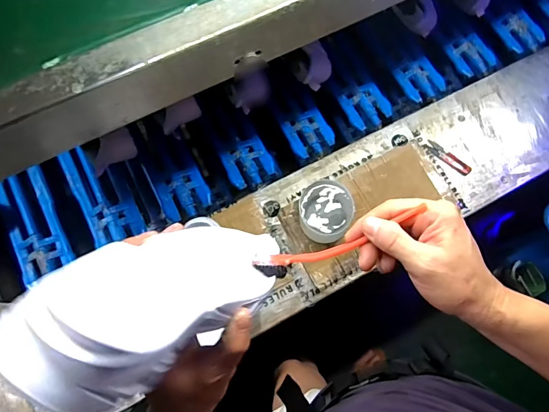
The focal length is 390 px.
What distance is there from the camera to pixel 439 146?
74.3 cm

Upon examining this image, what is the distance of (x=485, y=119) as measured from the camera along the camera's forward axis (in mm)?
746

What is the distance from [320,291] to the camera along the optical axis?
68.6cm

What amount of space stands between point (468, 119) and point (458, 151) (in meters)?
0.075

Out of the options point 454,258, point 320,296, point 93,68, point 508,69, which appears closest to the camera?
point 454,258

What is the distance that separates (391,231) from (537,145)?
0.626 metres

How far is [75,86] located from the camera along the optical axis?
40.2 cm

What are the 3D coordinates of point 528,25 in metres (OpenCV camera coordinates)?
(0.575, -0.409, 0.821)

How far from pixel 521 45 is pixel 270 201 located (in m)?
0.672

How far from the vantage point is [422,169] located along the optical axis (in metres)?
0.726

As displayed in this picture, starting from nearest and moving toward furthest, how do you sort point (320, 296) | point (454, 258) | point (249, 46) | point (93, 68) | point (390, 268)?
point (454, 258)
point (390, 268)
point (93, 68)
point (249, 46)
point (320, 296)

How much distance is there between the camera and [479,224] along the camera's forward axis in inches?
51.05

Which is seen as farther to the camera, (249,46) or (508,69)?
(508,69)

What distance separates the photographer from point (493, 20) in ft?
2.786

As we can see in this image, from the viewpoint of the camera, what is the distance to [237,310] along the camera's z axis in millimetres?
301

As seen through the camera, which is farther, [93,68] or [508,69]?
[508,69]

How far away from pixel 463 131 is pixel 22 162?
2.354 ft

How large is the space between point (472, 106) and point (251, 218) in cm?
50.1

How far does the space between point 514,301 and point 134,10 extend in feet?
1.524

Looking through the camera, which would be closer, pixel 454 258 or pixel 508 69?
pixel 454 258

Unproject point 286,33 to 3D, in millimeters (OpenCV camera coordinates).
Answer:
(16, -199, 457)

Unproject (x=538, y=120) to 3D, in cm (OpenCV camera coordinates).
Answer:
(54.1, -17.6, 73.7)

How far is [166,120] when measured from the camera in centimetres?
79.6
